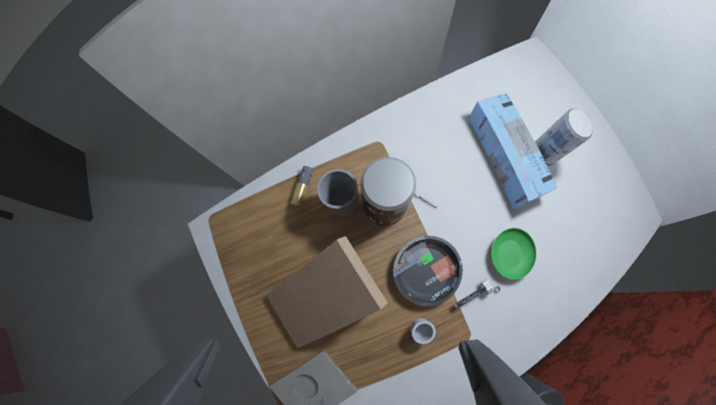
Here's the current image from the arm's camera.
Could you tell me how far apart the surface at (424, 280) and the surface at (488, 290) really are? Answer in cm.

10

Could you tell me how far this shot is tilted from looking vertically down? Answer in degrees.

14

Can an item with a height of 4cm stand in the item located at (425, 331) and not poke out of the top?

No.

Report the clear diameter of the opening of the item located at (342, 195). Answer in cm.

5

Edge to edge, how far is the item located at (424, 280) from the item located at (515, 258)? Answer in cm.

5

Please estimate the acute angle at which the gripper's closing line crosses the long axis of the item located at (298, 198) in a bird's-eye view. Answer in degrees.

73

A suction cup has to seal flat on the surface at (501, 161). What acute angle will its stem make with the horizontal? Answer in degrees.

0

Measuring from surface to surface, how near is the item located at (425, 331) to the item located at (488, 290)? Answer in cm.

4

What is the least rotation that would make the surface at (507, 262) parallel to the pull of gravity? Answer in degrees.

88

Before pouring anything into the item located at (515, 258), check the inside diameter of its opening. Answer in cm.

8

